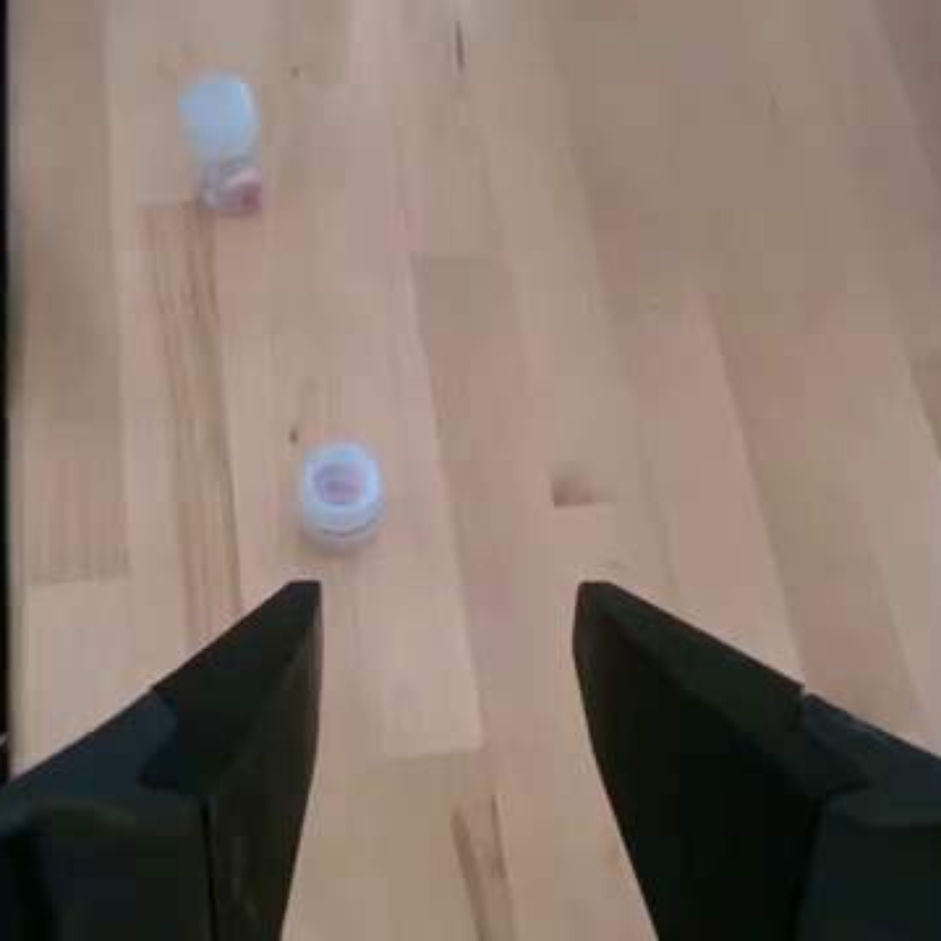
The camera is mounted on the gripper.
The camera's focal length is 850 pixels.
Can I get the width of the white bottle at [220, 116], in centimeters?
2.9 centimeters.
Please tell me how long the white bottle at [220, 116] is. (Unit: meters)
0.065 meters.
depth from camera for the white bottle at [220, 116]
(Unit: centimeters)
35.9 centimeters.
